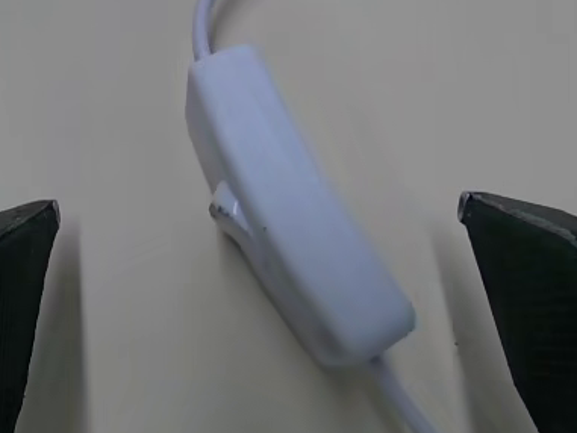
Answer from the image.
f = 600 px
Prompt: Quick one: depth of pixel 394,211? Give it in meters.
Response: About 0.119 meters from the camera.

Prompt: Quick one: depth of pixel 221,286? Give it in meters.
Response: About 0.108 meters from the camera.

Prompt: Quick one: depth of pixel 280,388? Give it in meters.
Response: About 0.105 meters from the camera.

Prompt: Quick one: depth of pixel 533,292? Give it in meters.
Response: About 0.087 meters from the camera.

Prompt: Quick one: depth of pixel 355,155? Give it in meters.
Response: About 0.121 meters from the camera.

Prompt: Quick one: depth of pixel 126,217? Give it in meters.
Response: About 0.108 meters from the camera.

